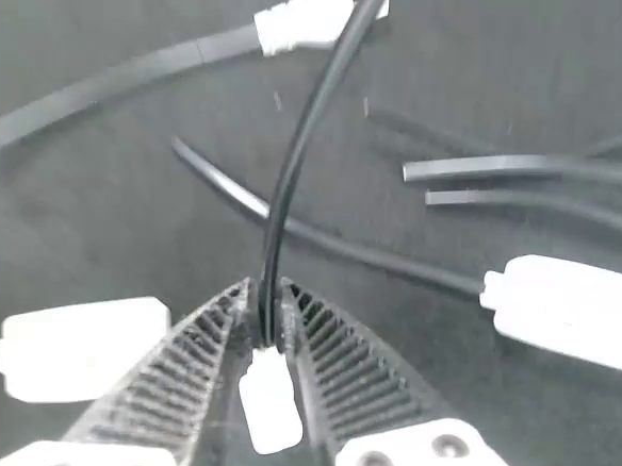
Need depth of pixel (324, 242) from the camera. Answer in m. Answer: About 0.184 m.
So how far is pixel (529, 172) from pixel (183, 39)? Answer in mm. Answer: Somewhere around 147 mm.
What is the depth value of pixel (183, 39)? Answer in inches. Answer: About 7.7 in from the camera.
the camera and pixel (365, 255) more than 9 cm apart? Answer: yes
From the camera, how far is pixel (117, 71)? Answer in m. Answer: Roughly 0.195 m from the viewpoint.
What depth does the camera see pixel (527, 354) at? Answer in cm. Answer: Maybe 17.7 cm.
